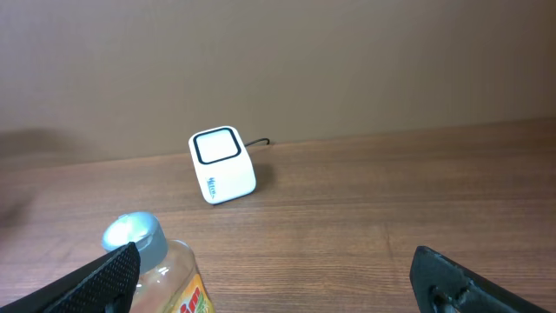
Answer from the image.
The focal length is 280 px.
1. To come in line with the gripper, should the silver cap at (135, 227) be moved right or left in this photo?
right
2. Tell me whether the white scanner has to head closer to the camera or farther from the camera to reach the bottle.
closer
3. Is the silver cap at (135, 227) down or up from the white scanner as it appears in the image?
down
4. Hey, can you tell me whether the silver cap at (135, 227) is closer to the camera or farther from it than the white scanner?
closer
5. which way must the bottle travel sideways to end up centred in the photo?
right
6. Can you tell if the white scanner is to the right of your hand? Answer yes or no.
No
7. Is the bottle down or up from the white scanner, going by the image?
down
